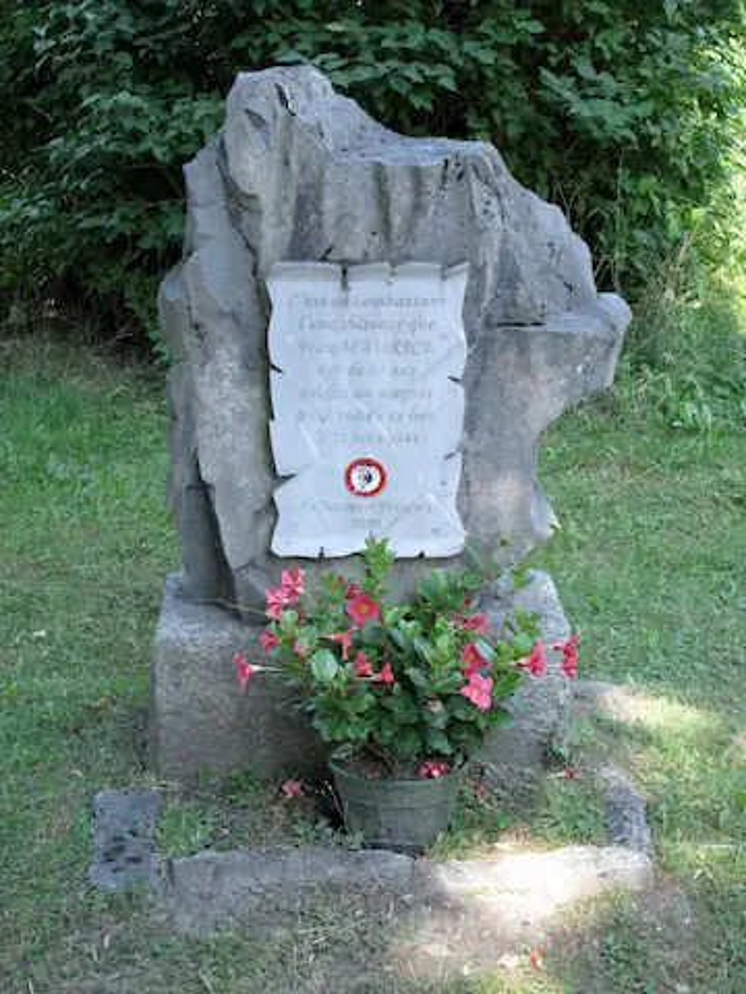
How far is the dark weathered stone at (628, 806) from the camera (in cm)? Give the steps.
Endpoints: (603, 768), (651, 856)
Actual size ≈ 23.0 cm
Apparent size = √((651 - 603)² + (856 - 768)²) = 100 px
Focal length ≈ 1470 px
Distance = focal length × actual size / apparent size = 1470 × 23.0 / 100 = 338.1 cm
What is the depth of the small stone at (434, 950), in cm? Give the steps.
Endpoints: (420, 949), (452, 953)
Actual size ≈ 6.4 cm
Apparent size = √((452 - 420)² + (953 - 949)²) = 32 px
Distance = focal length × actual size / apparent size = 1470 × 6.4 / 32 = 294.0 cm
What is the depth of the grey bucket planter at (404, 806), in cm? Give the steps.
Endpoints: (329, 768), (463, 779)
Actual size ≈ 29.3 cm
Apparent size = √((463 - 329)² + (779 - 768)²) = 134 px
Distance = focal length × actual size / apparent size = 1470 × 29.3 / 134 = 321.4 cm
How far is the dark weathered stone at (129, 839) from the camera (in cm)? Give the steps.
Endpoints: (129, 787), (122, 890)
Actual size ≈ 23.1 cm
Apparent size = √((129 - 122)² + (890 - 787)²) = 103 px
Distance = focal length × actual size / apparent size = 1470 × 23.1 / 103 = 329.7 cm
